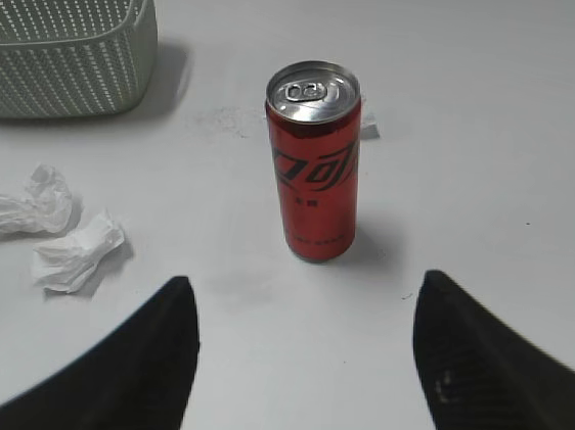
The distance from the fingertips to the red can at 312,96 is 18 centimeters.
